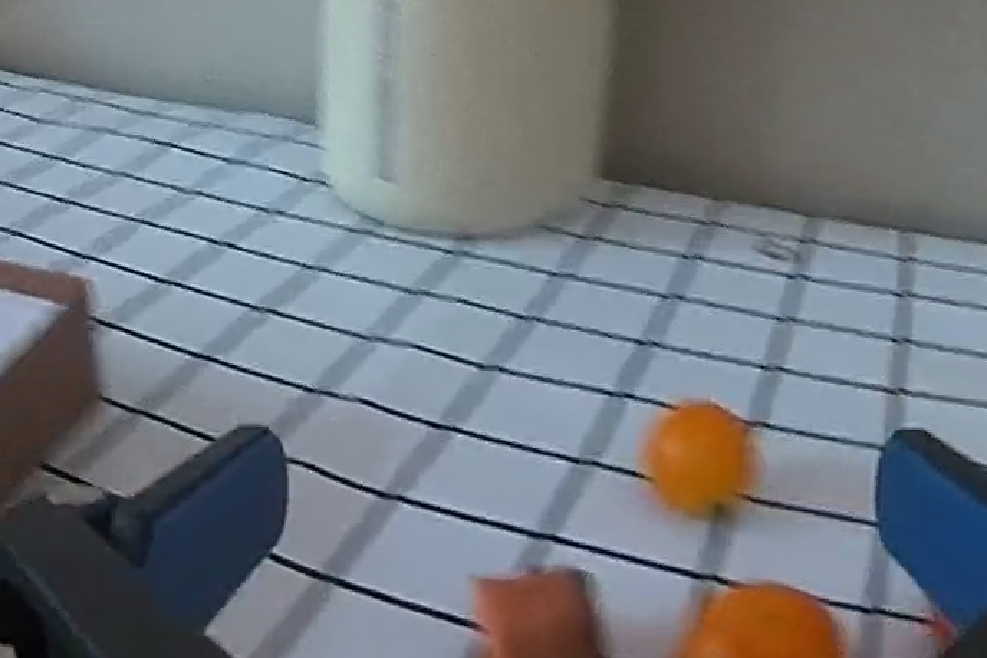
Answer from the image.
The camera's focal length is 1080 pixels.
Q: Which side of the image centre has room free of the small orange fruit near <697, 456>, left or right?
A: left
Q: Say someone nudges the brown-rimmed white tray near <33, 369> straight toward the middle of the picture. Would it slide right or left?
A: right
